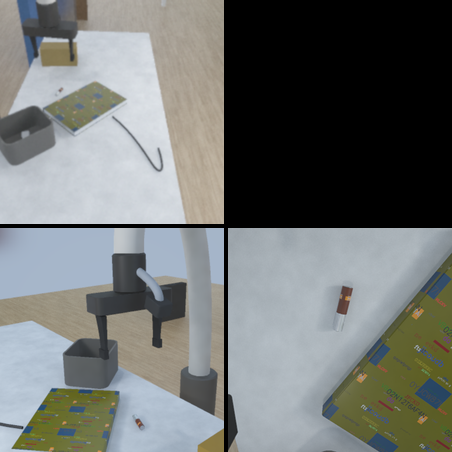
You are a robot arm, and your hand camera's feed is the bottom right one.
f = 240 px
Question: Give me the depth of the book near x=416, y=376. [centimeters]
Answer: Approximately 24 cm.

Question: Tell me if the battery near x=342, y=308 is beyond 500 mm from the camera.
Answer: Nope.

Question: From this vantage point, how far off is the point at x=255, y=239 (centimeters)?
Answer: Approximately 22 cm.

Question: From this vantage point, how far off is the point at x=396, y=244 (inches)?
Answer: Approximately 9 in.

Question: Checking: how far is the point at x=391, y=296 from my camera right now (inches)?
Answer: Approximately 9 in.

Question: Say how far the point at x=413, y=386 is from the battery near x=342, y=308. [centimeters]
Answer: Approximately 11 cm.

